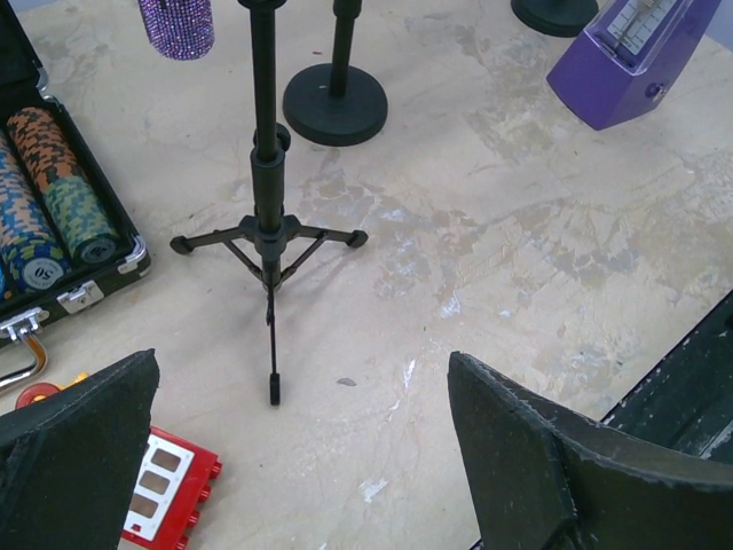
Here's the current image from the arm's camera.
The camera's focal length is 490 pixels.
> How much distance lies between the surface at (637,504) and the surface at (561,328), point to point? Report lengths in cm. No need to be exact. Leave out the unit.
39
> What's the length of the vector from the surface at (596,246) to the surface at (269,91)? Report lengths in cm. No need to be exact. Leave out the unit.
37
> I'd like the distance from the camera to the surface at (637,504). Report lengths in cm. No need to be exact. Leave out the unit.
6
